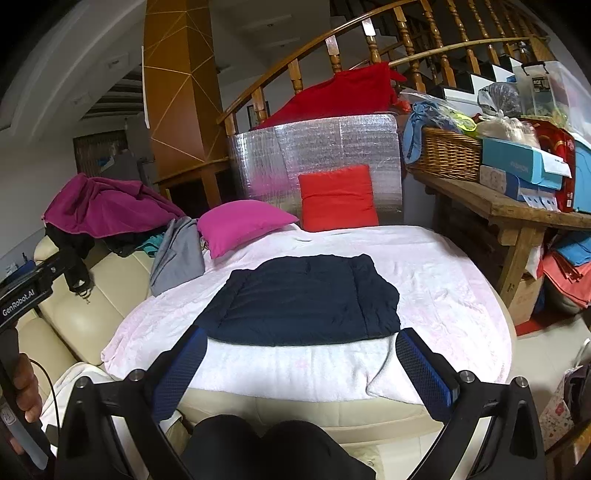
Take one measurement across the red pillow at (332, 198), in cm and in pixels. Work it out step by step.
Real size ≈ 40.1 cm
Opposite edges: (301, 202), (372, 194)
Size in the image = √((372 − 301)² + (202 − 194)²) = 71 px
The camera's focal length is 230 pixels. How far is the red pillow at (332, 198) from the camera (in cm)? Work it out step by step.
Depth = focal length × real size / size in the image = 230 × 40.1 / 71 = 129.9 cm
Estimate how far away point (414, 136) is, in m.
0.757
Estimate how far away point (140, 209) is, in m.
0.830
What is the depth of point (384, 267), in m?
0.725
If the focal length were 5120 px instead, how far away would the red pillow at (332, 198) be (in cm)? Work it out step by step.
Depth = focal length × real size / size in the image = 5120 × 40.1 / 71 = 2891.7 cm
